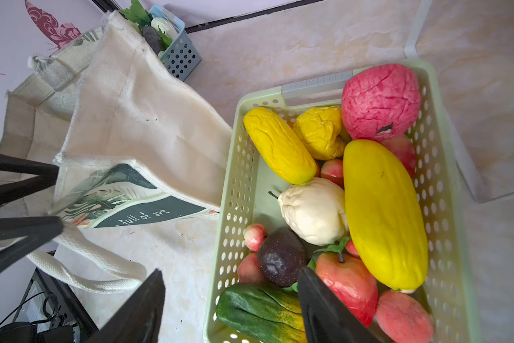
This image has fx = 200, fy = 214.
Suppose the green-orange papaya was accidentally set down in the red bumpy fruit at (x=380, y=101)'s spot. To return it, should it go left or right in this view?
Left
If the red bumpy fruit at (x=380, y=101) were nudged slightly to the right from the camera's view, would the red bumpy fruit at (x=380, y=101) and the green-orange papaya end up closer together or further apart?
Further apart
